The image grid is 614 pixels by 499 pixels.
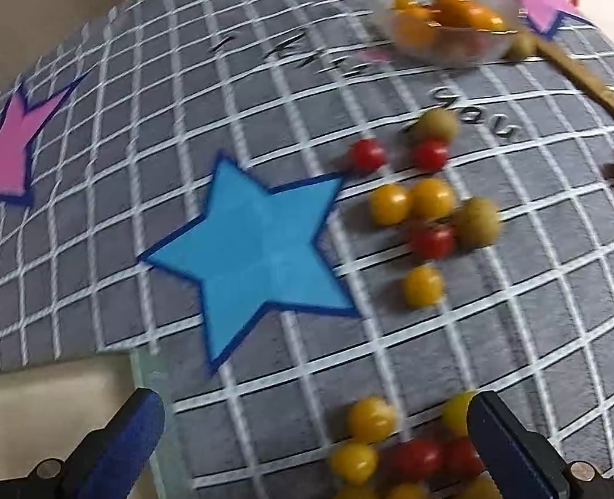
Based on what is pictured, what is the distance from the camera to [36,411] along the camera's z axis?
0.178 m

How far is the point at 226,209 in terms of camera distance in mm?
214

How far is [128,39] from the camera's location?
31.5 cm

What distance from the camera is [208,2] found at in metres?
0.319

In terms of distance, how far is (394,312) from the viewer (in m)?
0.180

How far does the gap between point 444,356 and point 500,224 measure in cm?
8.5

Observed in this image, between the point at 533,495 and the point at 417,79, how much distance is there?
10.10 inches

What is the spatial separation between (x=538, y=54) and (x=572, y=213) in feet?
0.546

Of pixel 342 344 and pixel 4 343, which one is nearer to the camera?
pixel 342 344

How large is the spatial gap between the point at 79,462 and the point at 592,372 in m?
0.235

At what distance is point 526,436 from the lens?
71 mm

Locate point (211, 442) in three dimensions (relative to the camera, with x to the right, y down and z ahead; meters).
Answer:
(-0.051, 0.099, 0.165)

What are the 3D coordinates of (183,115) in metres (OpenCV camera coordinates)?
(-0.092, -0.102, 0.250)

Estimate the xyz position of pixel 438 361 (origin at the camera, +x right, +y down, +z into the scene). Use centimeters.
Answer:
(6.6, 5.5, 16.7)

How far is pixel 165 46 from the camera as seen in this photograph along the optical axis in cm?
29.5

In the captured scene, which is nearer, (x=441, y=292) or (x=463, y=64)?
(x=441, y=292)

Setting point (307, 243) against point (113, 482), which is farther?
point (307, 243)

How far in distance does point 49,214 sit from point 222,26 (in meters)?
0.227

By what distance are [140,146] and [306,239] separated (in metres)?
0.151

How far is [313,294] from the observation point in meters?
0.188

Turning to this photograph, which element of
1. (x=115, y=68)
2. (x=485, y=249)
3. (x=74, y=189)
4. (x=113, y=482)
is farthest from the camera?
(x=115, y=68)

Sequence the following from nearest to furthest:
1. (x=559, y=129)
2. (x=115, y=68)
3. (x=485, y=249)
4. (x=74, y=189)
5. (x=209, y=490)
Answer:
(x=209, y=490) → (x=485, y=249) → (x=559, y=129) → (x=74, y=189) → (x=115, y=68)

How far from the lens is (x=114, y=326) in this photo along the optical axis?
0.195 metres
